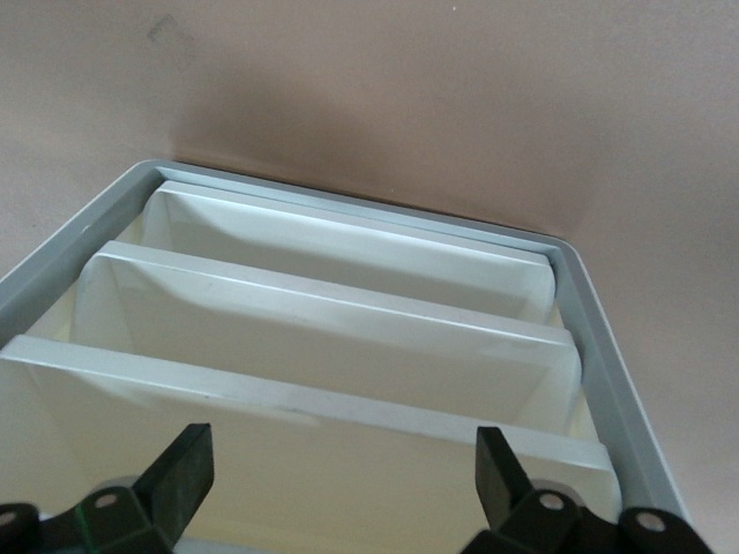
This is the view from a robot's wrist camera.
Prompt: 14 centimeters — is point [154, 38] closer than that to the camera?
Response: No.

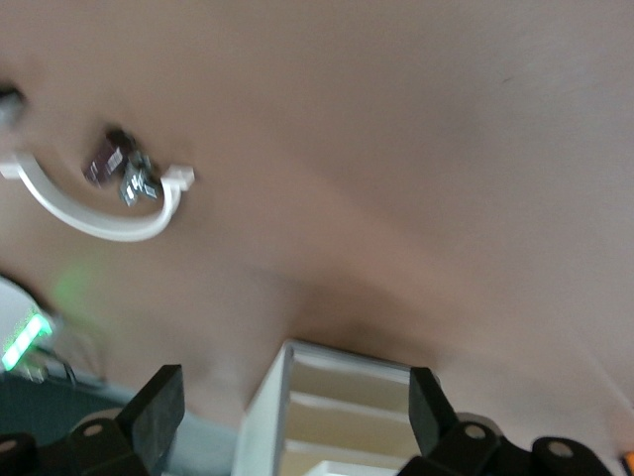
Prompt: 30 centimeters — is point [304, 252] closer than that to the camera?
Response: No.

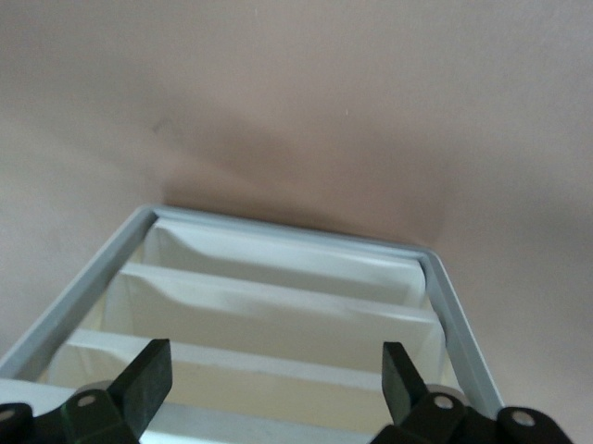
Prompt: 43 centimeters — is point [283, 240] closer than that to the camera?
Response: Yes.

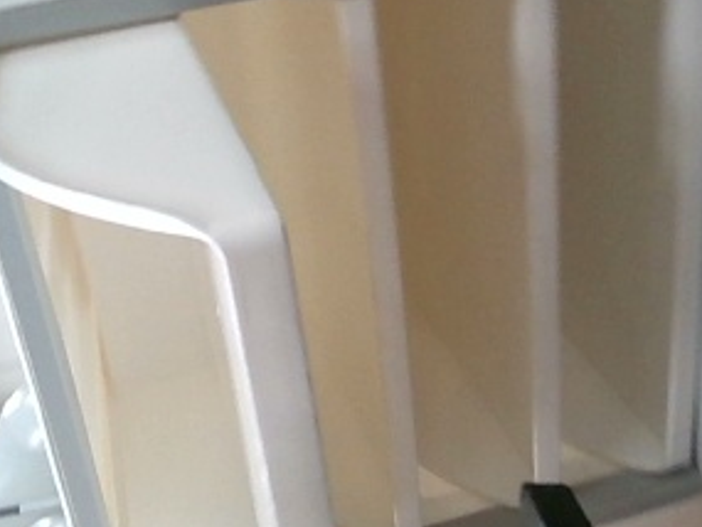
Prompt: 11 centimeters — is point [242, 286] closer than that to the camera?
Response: No.

